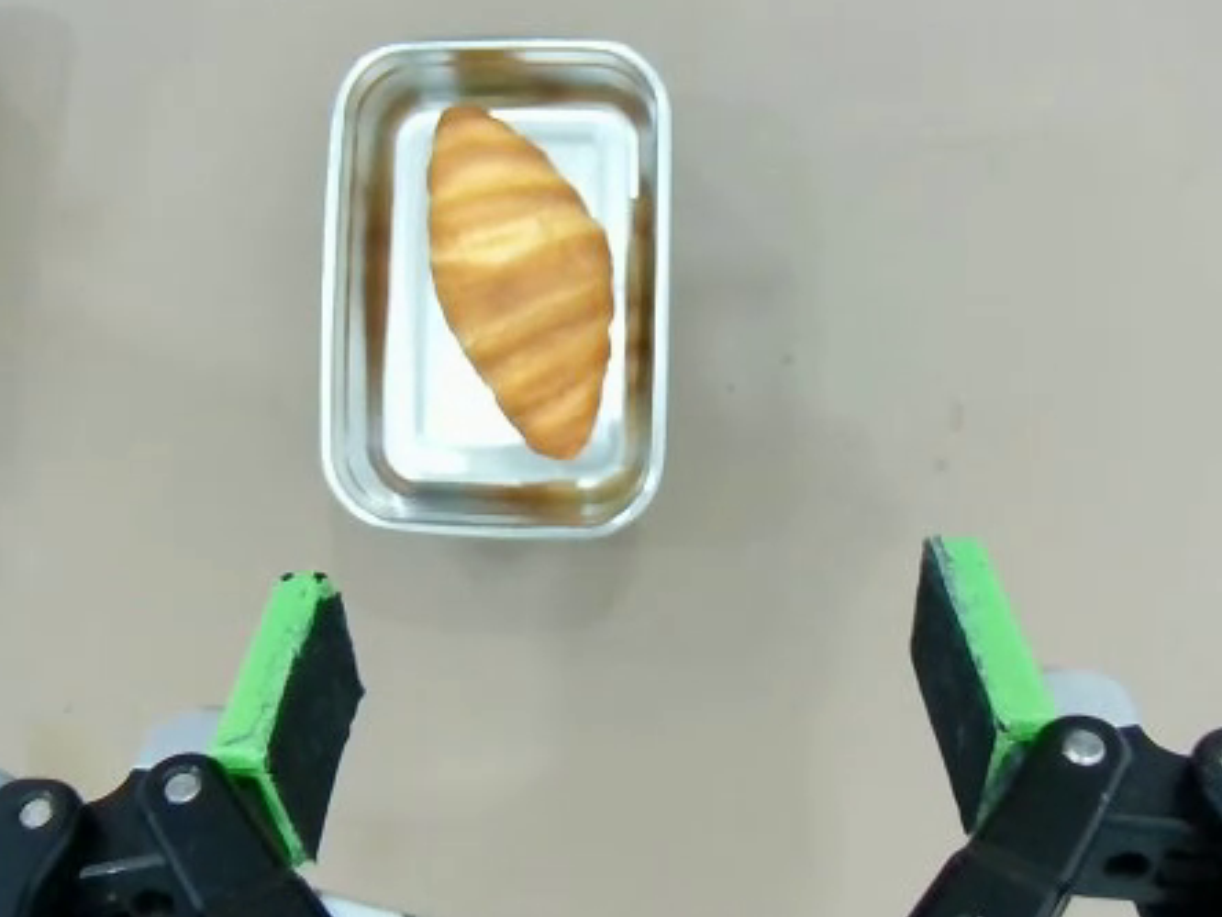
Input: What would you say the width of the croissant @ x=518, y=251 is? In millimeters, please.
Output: around 67 millimeters
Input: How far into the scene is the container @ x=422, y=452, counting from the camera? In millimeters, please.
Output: around 416 millimeters
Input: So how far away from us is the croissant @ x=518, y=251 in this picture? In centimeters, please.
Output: around 36.8 centimeters
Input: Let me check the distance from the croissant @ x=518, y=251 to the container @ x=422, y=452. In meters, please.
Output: around 0.104 meters
